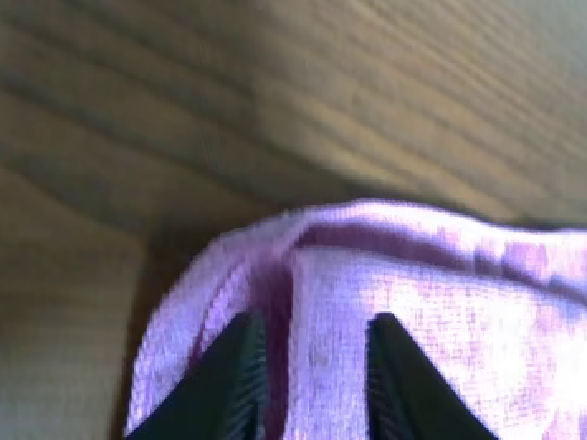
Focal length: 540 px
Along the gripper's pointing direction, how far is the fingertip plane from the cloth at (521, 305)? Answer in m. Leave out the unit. 0.090
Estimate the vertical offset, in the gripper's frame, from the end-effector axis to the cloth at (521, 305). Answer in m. down 0.074
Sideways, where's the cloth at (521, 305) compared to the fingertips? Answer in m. right 0.083
